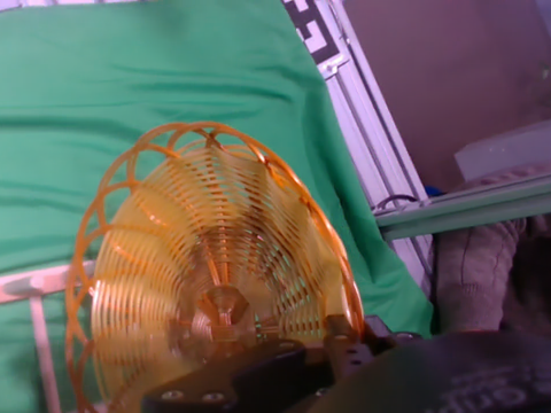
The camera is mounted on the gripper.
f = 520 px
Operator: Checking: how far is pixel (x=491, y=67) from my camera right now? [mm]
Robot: approx. 1668 millimetres
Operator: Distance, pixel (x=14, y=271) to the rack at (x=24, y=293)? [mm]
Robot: approx. 21 millimetres
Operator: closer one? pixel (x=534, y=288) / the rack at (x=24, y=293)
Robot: the rack at (x=24, y=293)
